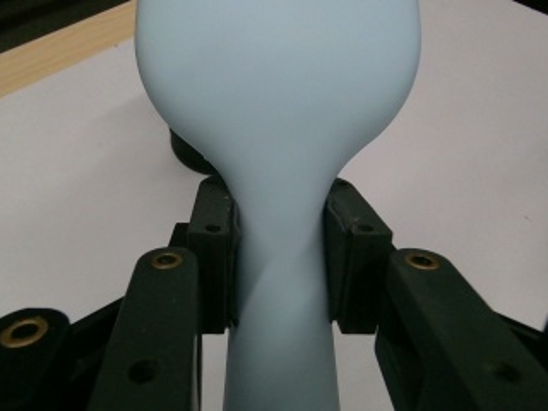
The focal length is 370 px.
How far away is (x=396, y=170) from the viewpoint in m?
0.302

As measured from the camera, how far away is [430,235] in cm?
27.2

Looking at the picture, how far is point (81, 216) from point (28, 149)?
0.087 meters

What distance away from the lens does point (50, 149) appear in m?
0.288

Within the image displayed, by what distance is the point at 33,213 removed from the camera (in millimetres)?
255

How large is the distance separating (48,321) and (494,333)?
70 millimetres

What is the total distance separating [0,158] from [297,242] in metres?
0.293

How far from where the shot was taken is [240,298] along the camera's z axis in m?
0.093

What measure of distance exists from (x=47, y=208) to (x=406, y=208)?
0.869 ft

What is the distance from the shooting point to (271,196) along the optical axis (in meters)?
0.096

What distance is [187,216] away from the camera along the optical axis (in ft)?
0.864

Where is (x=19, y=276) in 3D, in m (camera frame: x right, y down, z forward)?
(-0.166, 0.046, 0.228)

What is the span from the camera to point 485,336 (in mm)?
56

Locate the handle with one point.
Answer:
[279,283]

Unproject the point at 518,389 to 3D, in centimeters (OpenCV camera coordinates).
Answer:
(3.0, 2.3, 4.8)

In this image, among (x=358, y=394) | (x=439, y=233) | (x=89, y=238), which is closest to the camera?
(x=358, y=394)

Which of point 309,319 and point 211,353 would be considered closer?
point 309,319

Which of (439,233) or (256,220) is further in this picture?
(439,233)
